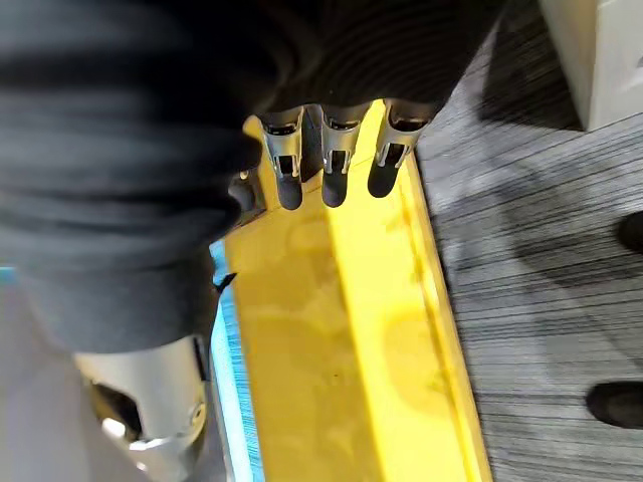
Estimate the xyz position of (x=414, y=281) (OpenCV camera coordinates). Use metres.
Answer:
(0.138, 0.037, 0.411)

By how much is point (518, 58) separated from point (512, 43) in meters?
0.029

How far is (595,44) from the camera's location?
246 mm

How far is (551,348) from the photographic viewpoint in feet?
1.608

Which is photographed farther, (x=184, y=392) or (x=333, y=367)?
(x=333, y=367)

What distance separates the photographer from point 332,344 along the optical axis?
50.1 cm

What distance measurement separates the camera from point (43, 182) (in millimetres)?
41

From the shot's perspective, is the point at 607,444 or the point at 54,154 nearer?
the point at 54,154

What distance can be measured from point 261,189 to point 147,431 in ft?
1.812

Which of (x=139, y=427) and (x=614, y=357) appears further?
(x=614, y=357)

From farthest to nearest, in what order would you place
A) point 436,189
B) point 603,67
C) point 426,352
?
point 436,189
point 426,352
point 603,67

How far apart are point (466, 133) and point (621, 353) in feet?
1.371

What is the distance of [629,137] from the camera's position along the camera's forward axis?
0.407 meters

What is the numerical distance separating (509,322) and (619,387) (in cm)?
16.0

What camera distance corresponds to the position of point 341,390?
490 mm

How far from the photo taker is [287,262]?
1.838ft

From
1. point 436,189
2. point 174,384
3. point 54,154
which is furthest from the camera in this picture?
point 436,189

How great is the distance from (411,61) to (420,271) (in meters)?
0.382

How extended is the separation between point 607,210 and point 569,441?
1.202ft

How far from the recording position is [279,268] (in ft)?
1.882

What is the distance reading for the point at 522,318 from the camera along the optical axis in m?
0.513

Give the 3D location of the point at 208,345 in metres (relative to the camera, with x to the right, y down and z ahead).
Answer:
(-0.025, 0.022, 0.073)

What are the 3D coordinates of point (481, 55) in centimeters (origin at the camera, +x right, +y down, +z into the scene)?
(29.2, -34.5, 51.8)
